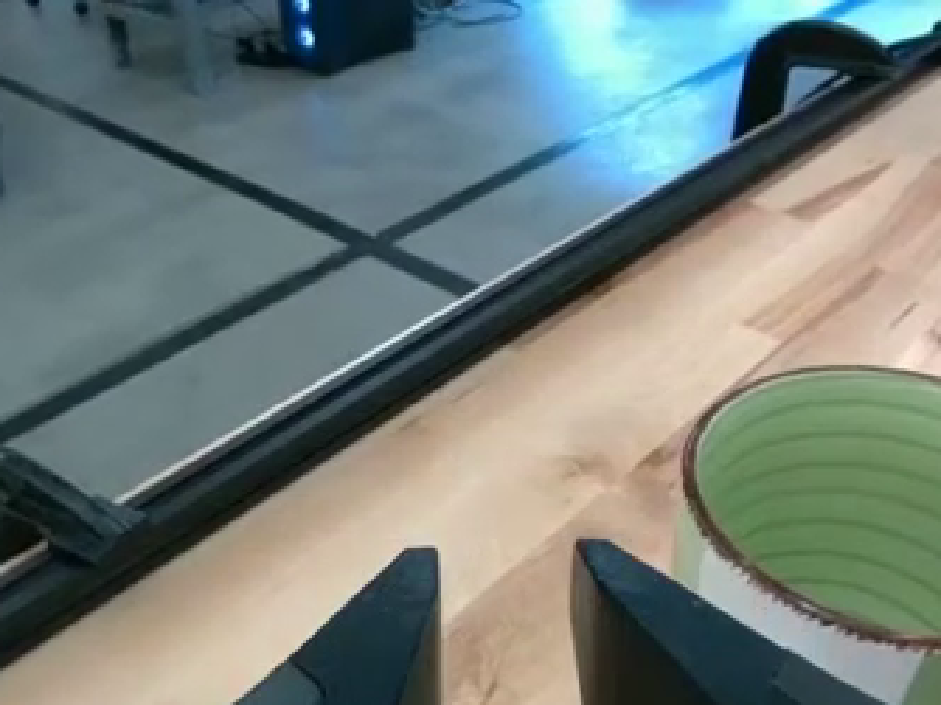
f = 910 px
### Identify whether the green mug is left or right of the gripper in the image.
Right

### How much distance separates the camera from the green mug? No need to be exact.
9 inches

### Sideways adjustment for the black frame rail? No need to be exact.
Left: 5 inches

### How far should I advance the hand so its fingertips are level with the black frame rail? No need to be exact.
7 inches

